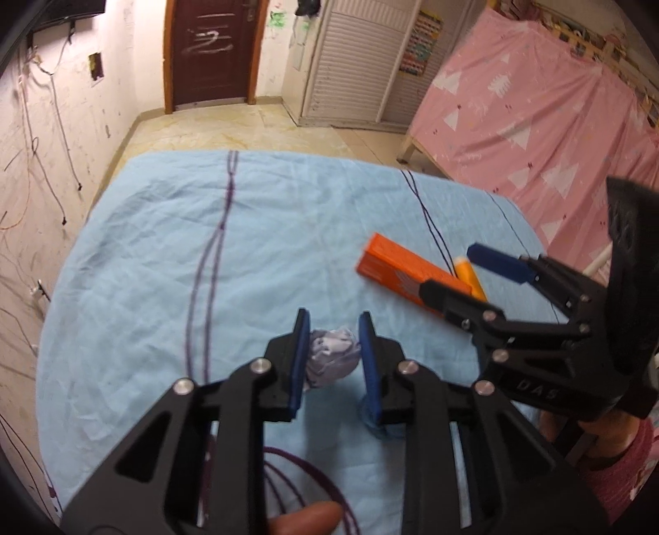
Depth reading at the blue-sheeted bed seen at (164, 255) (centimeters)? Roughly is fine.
about 16 centimetres
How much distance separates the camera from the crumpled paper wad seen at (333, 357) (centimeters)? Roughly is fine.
about 10 centimetres
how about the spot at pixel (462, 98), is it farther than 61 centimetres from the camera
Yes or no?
yes
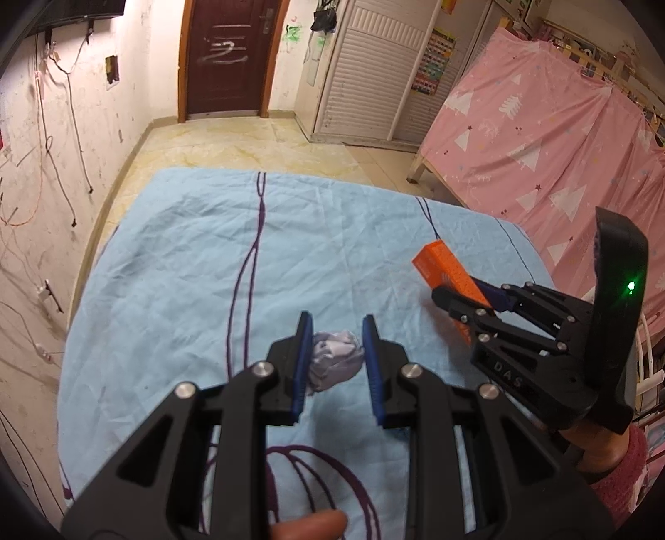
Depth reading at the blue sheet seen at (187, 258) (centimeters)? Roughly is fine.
about 18 centimetres
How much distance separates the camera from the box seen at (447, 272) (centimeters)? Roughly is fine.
about 18 centimetres
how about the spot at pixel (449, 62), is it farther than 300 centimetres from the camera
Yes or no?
no
